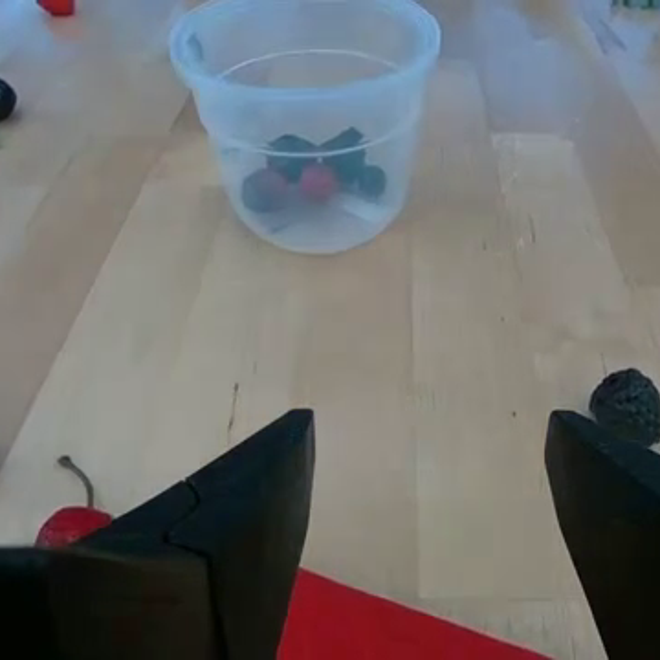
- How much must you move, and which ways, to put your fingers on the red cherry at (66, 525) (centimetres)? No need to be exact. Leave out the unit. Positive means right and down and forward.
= (-10, +5, +4)
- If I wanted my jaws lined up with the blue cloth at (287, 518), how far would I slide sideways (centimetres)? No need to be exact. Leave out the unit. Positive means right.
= Not in the image
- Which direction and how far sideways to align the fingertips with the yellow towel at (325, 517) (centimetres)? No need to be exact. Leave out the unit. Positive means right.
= No yellow towel in view
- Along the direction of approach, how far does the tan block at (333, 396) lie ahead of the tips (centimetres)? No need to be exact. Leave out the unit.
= Not in the image
